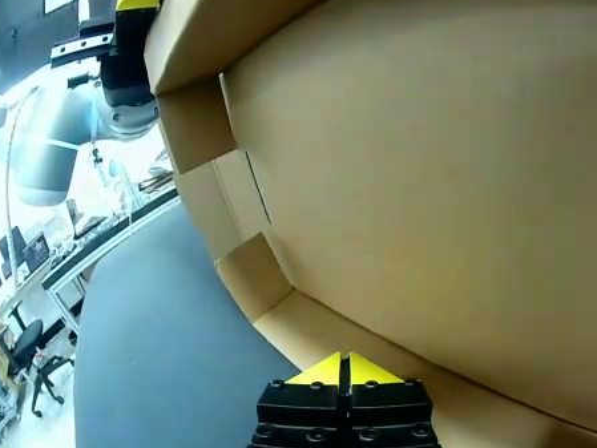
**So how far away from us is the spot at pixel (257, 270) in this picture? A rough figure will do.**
0.17 m

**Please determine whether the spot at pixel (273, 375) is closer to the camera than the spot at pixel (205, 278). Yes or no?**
yes

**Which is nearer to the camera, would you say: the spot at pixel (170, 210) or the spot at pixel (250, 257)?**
the spot at pixel (250, 257)

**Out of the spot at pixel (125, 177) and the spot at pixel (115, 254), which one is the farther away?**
the spot at pixel (125, 177)

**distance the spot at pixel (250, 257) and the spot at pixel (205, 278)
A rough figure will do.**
0.09 m

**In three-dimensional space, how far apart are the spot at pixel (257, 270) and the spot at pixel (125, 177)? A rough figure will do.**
1.27 m

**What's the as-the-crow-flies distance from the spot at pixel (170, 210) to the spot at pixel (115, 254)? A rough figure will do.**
0.17 m

